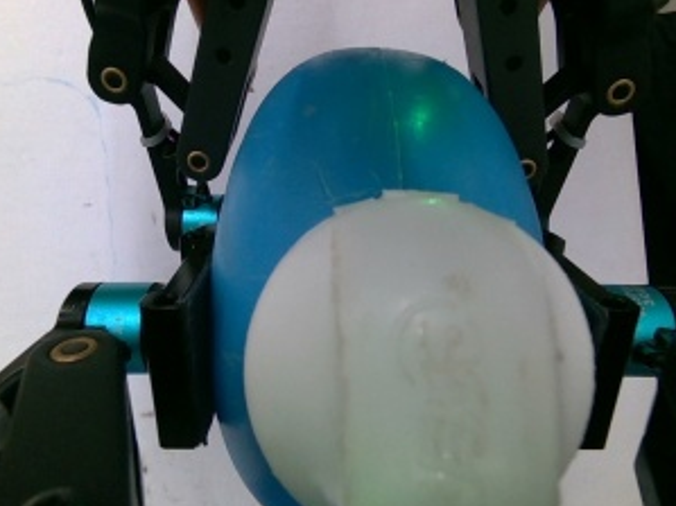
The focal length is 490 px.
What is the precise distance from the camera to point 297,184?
0.08 m

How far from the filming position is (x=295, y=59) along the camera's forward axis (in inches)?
10.72

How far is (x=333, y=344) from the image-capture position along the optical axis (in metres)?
0.06

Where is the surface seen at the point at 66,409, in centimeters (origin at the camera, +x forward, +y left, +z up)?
(6.0, 3.4, -2.0)

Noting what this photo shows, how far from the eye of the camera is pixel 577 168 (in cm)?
27.5

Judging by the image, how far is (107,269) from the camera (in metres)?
0.28

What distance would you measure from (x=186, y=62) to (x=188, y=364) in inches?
9.37

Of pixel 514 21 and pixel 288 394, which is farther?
pixel 514 21

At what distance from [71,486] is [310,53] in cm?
26.1

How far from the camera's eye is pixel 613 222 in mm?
276

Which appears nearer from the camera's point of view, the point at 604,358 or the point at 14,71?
the point at 604,358

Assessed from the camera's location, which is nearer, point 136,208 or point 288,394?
point 288,394

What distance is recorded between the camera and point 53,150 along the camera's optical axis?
0.903 feet

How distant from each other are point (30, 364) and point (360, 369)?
4.8 cm

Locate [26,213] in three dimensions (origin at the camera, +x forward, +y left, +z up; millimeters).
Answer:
(276, 180, 23)

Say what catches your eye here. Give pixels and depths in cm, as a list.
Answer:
- cap [421,351]: 5.3 cm
- bottle [353,136]: 7.9 cm

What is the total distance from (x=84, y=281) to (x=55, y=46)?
0.14m

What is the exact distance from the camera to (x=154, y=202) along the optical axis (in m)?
0.28
